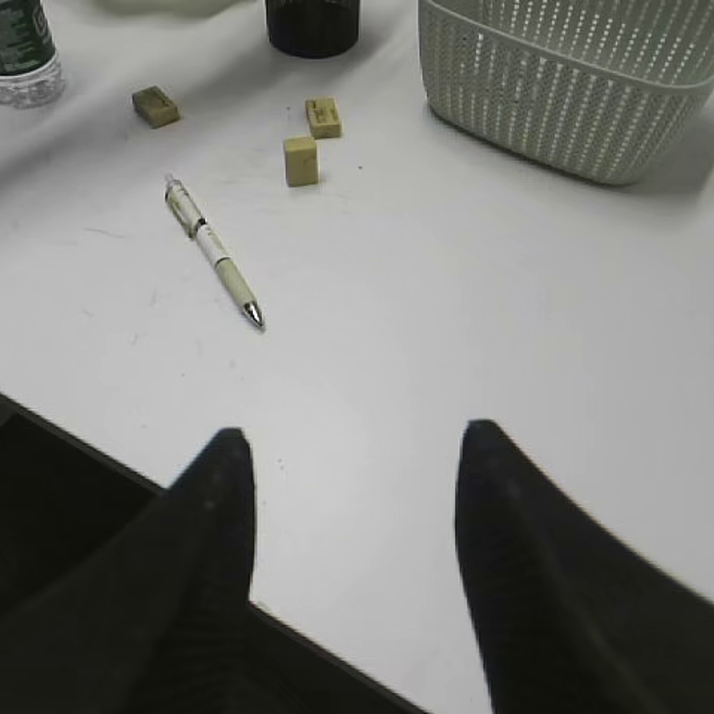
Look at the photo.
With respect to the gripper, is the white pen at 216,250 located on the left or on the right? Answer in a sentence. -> The white pen at 216,250 is positioned to the gripper's left.
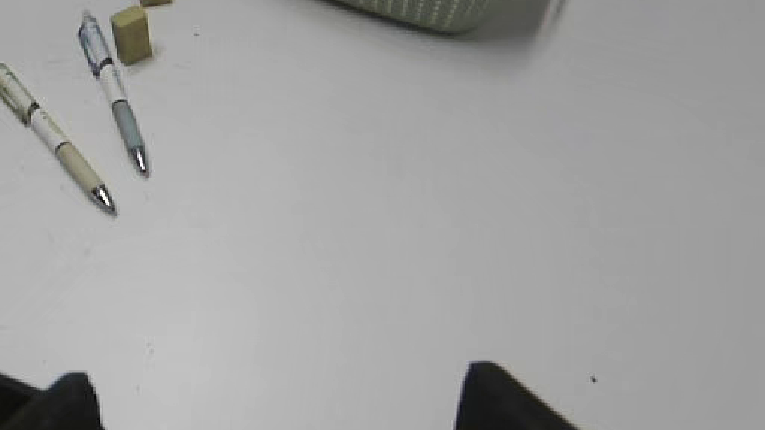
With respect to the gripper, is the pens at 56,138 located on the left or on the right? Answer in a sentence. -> The pens at 56,138 is positioned to the gripper's left.
